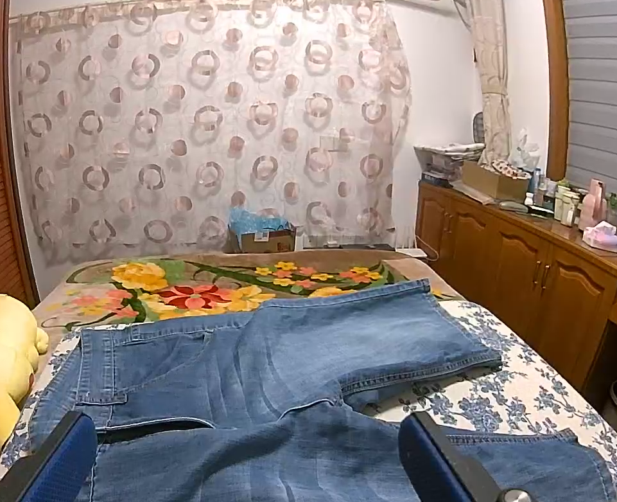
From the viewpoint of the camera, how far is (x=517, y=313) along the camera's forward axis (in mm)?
1566

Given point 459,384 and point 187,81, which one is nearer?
point 459,384

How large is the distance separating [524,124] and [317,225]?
134.2cm

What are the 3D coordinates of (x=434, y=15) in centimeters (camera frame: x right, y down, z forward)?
(82.4, -147.1, 207.1)

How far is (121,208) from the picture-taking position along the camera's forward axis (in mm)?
1993

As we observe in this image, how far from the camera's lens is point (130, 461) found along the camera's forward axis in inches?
9.54

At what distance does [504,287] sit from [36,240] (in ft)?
8.109

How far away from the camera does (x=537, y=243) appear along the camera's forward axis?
1.452 meters

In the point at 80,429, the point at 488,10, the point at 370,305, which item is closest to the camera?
the point at 80,429

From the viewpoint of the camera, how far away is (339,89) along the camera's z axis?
6.858ft

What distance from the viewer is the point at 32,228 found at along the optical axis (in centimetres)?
189.0

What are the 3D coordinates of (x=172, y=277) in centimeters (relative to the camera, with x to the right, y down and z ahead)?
(-46.9, 8.8, 132.0)

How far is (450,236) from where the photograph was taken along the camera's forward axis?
207.7 cm

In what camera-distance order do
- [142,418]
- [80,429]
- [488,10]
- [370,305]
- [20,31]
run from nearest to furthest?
1. [80,429]
2. [142,418]
3. [370,305]
4. [20,31]
5. [488,10]

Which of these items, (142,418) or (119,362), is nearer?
(142,418)

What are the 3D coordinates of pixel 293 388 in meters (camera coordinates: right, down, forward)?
(-0.014, 0.143, 0.399)

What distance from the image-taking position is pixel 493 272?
1734 mm

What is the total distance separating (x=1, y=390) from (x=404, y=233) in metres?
2.255

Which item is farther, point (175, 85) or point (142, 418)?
point (175, 85)

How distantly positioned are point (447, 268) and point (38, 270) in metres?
2.364

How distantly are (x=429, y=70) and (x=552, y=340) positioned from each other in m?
1.647

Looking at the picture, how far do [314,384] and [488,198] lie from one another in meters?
1.691

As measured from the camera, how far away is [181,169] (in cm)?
202.2
